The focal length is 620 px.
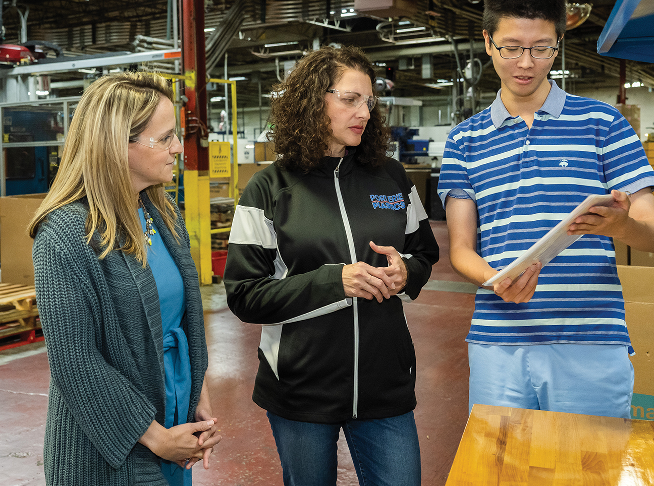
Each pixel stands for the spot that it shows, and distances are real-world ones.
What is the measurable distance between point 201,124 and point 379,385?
562cm

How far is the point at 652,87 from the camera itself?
2122 cm

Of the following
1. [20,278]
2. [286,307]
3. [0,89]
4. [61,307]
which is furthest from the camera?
[0,89]

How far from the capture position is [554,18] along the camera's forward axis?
157 centimetres

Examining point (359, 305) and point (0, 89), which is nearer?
point (359, 305)

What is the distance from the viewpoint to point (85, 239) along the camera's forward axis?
1360mm

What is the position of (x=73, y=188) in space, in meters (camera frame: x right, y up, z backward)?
(-0.58, 0.13, -1.43)

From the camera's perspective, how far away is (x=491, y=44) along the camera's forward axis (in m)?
1.65

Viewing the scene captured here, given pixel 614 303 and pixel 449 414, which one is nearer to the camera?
pixel 614 303

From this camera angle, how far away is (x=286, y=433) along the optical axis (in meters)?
1.64

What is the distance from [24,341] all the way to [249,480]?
10.7 ft

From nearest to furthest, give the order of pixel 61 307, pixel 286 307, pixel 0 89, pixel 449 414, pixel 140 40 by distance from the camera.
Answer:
pixel 61 307, pixel 286 307, pixel 449 414, pixel 140 40, pixel 0 89

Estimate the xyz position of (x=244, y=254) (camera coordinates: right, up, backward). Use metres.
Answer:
(-0.21, -0.03, -1.60)

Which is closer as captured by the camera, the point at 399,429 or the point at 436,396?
the point at 399,429

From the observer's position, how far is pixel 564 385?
1536 millimetres

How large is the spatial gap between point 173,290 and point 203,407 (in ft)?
1.09

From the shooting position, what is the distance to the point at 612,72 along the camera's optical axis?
1802cm

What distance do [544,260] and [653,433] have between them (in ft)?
1.40

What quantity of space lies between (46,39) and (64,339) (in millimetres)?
14532

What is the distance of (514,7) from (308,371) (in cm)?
107

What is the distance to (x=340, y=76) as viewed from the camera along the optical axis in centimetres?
170

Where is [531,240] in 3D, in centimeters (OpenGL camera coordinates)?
(52, 1, -155)

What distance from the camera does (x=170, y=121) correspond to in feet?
5.11
